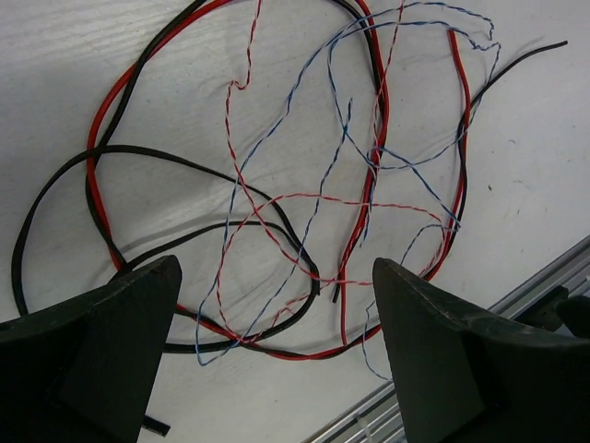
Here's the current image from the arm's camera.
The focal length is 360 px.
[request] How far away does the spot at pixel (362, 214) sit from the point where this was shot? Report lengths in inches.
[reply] 10.6
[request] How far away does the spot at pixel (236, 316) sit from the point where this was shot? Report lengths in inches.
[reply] 9.9
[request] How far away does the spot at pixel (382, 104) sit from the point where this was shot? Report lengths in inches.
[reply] 9.7
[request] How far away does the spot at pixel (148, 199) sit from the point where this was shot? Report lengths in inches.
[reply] 7.8
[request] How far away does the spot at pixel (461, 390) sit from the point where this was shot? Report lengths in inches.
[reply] 2.9
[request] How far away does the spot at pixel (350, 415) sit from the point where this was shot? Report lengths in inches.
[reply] 14.1
